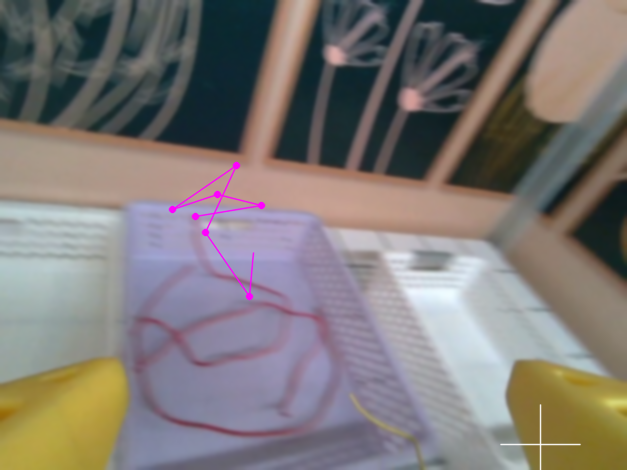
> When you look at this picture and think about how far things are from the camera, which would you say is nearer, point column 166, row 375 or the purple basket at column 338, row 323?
point column 166, row 375
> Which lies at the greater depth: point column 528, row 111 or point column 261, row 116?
point column 528, row 111
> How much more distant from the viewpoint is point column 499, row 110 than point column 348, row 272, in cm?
~17.6 centimetres
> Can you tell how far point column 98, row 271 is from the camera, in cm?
~45.2 centimetres
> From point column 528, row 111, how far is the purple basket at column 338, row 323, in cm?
~51.9 centimetres
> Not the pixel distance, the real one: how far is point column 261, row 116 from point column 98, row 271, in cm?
~28.8 centimetres
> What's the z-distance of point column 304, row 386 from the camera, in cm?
~43.0 centimetres
